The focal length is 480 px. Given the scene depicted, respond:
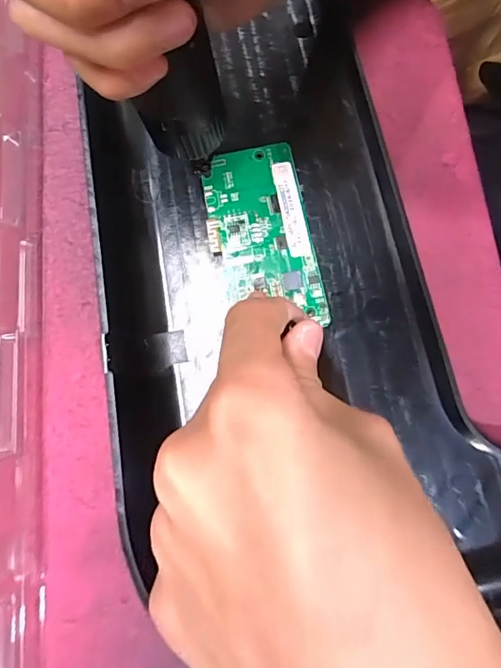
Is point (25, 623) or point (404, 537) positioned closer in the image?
point (404, 537)

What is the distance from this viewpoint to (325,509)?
0.408 ft

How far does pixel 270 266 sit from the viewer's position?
0.229 metres

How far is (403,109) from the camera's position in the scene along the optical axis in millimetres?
236

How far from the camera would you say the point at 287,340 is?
0.181 meters

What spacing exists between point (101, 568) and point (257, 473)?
0.143 meters

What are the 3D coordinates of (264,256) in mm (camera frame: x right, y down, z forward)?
(8, -42, 230)

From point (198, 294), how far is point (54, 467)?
0.099 m

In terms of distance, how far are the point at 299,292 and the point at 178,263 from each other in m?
0.062

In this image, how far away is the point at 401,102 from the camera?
0.775ft

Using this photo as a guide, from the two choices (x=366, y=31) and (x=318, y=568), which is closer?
(x=318, y=568)

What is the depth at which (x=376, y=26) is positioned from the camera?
0.776 feet

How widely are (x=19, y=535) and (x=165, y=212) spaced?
15.4 centimetres

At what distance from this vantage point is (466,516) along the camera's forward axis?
0.229 meters

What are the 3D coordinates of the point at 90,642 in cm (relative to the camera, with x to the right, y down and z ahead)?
(-6.4, 11.5, 23.8)

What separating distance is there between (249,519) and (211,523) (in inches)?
0.41

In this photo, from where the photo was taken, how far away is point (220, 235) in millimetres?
232

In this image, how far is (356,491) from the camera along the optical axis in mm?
127

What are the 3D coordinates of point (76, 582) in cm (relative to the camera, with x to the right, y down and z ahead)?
(-7.2, 9.5, 24.0)

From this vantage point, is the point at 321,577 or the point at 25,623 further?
the point at 25,623

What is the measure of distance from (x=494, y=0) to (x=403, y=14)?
1.517ft
